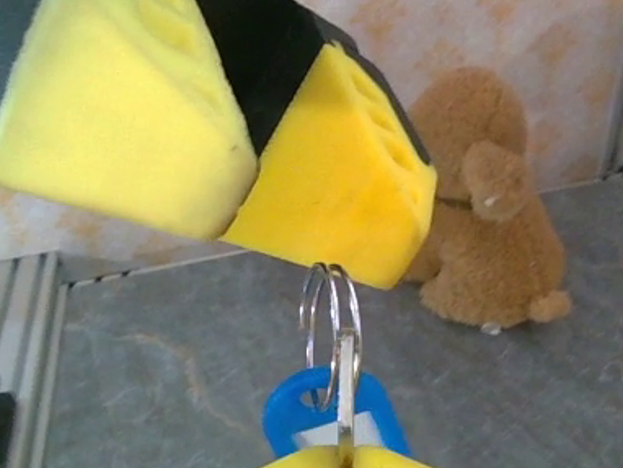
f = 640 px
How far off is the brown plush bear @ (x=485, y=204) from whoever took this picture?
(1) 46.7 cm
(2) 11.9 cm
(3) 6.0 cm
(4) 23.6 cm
1
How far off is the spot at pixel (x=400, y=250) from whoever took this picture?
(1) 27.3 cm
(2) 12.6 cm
2
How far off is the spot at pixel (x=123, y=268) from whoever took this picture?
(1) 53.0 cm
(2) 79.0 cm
2
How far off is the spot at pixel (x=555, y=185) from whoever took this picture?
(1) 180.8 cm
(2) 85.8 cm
2
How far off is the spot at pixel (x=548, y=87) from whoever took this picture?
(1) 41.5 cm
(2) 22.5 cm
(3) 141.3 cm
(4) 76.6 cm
4
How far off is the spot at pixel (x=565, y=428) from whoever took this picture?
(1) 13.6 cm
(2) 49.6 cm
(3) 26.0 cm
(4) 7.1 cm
2
